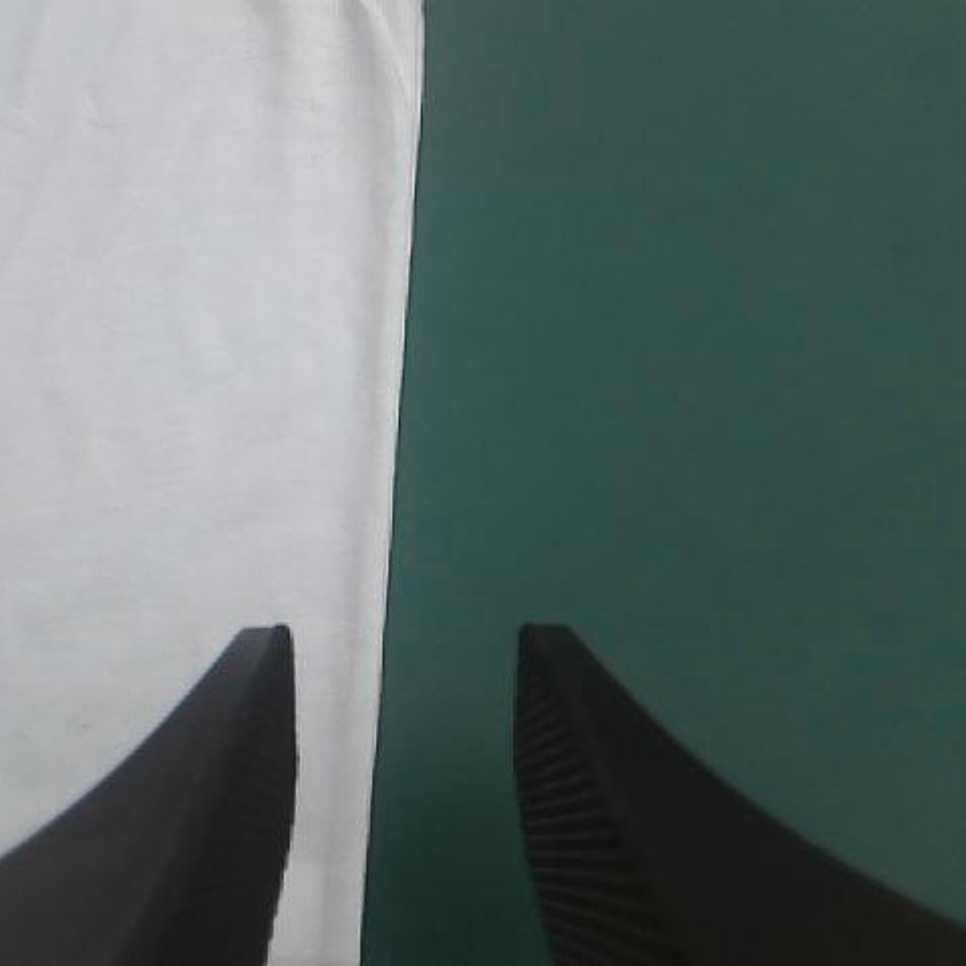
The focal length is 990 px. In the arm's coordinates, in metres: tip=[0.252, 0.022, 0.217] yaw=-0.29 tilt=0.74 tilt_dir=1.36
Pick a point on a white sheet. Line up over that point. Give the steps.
White sheet: pixel (77, 246)
Where the gripper would land: (422, 766)
Error right in the image ≈ -0.106 m
Error up in the image ≈ 0.148 m
Image right, in the arm's axes = (cos(yaw), sin(yaw)) = (cos(-0.29), sin(-0.29)) = (0.958, -0.286)
Image up, in the arm's axes = (-sin(yaw), cos(yaw)) = (0.286, 0.958)
Move = error right × image right + error up × image up = -0.106 × (0.958, -0.286) + 0.148 × (0.286, 0.958) = (-0.059, 0.172) m
Target = tip + move = (0.252, 0.022) + (-0.059, 0.172) = (0.193, 0.194) m
Length of the move = √((-0.059)² + 0.172²) = 0.182 m
Lined up to begin with (within 0.02 m)? 0.182 ≥ 0.02, so no
